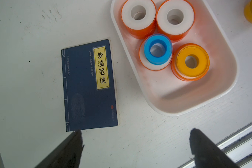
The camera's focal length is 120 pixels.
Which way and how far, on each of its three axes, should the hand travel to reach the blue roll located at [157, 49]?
Right by 3.7 centimeters; up by 0.1 centimeters; forward by 18.0 centimeters.
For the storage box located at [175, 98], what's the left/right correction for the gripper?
Right by 7.5 centimeters.
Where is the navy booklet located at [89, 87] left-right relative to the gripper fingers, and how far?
Left by 11.8 centimeters.
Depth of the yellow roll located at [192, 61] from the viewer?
25.5 centimeters.
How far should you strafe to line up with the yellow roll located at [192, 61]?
Right by 10.8 centimeters.
